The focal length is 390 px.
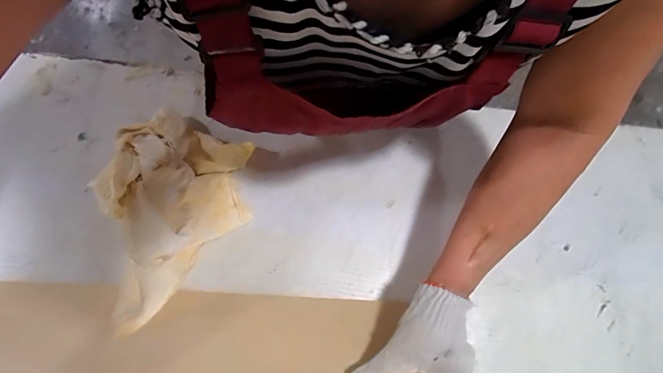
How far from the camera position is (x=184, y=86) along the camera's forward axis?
50.5 cm

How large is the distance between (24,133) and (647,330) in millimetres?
773

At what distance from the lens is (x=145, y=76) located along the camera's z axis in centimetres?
50.4

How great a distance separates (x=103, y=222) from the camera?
1.450 feet

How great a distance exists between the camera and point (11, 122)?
467 millimetres

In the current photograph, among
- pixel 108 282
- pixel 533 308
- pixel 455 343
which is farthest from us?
pixel 533 308

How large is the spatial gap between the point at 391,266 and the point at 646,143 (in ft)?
1.209

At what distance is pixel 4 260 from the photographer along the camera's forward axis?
1.358 feet

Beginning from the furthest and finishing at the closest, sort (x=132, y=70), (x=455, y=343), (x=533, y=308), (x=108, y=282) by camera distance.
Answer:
(x=132, y=70), (x=533, y=308), (x=108, y=282), (x=455, y=343)

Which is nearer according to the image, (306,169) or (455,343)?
(455,343)

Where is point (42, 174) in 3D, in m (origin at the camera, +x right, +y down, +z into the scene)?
(-0.367, -0.015, 0.454)

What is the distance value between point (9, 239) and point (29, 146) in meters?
0.122

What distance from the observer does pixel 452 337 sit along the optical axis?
356mm

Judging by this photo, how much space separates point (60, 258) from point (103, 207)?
105mm

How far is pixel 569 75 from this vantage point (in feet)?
1.061

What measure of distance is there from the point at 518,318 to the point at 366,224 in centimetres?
19.3

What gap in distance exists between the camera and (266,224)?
46.1cm

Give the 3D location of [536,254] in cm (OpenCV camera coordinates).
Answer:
(23.3, 7.9, 47.6)

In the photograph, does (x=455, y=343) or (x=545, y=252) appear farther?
(x=545, y=252)

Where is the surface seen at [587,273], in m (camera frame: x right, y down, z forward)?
(0.291, 0.100, 0.482)

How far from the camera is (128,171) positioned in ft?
1.304

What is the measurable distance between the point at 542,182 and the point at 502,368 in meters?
0.209

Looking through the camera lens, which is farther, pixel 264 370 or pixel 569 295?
pixel 569 295
